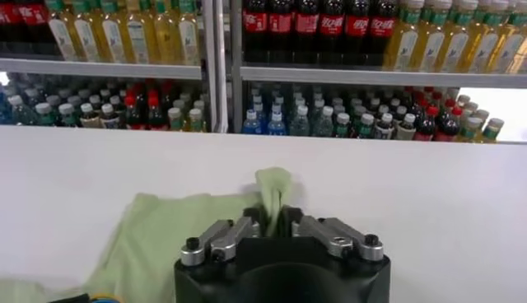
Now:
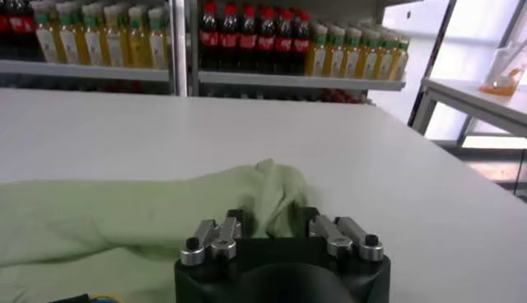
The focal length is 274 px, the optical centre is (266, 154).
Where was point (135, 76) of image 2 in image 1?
[163, 74]
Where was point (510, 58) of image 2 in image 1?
out of view
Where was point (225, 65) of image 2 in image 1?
[275, 57]
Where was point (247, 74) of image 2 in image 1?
[304, 69]
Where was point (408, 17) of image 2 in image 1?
out of view
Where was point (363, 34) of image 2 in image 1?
[480, 5]
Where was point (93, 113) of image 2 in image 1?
[30, 189]
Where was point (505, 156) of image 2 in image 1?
out of view
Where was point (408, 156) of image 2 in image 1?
out of view
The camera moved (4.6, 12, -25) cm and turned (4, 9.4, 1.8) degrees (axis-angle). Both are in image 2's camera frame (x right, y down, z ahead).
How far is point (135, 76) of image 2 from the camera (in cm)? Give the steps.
Same point in image 1: (163, 74)
Lens distortion: small
Without the rotation = (163, 74) rotated by (-4, -9.4, -1.8) degrees = (108, 93)
Parallax in x = 108 − 135 = -27 px
Pixels from centre = 108 − 266 = -158 px
Depth = (focal length × move right − pixels from centre × move ahead) ÷ parallax = (274 × 4.6 − (-158) × (-25)) ÷ (-27) = (1260.4 − 3950) ÷ (-27) = -2689.6 ÷ (-27) = 99.6 cm
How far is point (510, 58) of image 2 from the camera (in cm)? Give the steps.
Same point in image 1: out of view, so can't triangulate
Depth ≈ 85.7 cm
